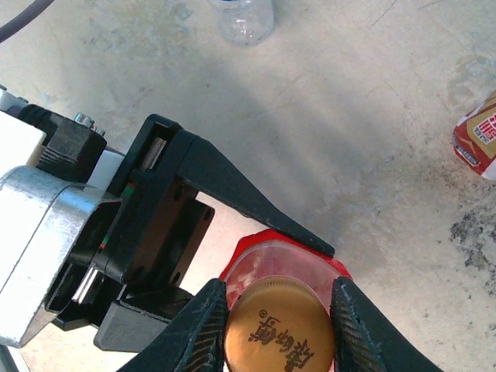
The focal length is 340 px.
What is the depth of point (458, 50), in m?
0.345
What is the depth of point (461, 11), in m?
0.355
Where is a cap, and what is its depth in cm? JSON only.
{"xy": [278, 339], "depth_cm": 8.7}
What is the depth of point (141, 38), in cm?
37.9
